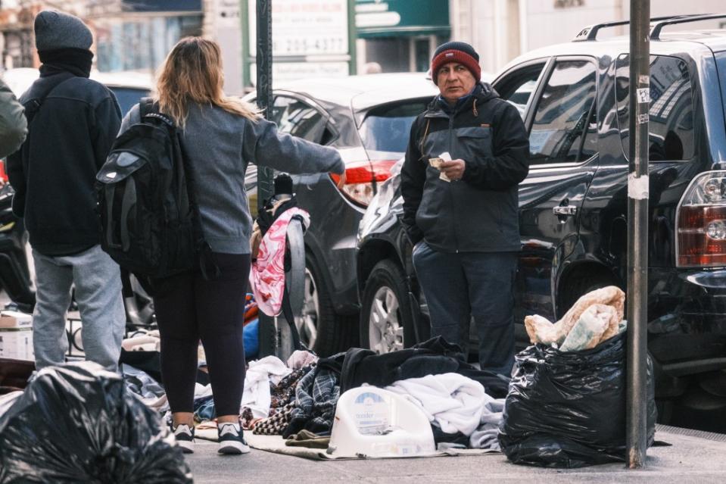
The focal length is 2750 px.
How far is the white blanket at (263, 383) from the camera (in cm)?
1302.9
